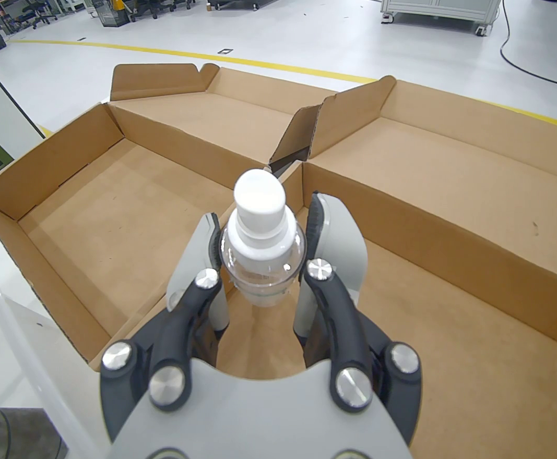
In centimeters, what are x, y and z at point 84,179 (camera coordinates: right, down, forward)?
(-29.2, -7.4, 35.2)

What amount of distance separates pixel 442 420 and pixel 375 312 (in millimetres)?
85

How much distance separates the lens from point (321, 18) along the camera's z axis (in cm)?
225.5

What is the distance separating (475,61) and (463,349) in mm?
2152

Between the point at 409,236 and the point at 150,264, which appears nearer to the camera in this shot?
the point at 409,236

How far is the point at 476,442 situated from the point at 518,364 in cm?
6.8

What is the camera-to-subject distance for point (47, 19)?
4016mm

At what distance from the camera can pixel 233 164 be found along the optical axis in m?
0.267

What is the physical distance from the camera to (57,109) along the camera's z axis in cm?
188.2

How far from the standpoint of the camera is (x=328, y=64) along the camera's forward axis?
1702mm

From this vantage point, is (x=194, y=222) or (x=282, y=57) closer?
(x=194, y=222)

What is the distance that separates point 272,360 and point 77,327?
0.161 metres

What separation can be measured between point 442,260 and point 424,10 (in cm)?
255.1

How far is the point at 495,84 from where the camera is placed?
1.377 metres

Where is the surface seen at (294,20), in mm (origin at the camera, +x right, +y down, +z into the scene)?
(152, -2076, 2311)

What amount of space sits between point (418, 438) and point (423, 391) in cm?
3.1

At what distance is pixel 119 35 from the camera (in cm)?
286.2

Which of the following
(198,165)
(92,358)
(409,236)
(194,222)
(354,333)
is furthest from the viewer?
(198,165)

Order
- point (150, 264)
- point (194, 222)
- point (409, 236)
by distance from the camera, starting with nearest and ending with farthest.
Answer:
1. point (409, 236)
2. point (150, 264)
3. point (194, 222)

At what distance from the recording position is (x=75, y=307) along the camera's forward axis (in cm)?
23.0

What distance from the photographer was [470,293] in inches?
8.57

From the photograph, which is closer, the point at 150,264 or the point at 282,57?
the point at 150,264

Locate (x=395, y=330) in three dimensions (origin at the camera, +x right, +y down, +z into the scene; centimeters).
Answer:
(9.6, 8.4, 21.1)
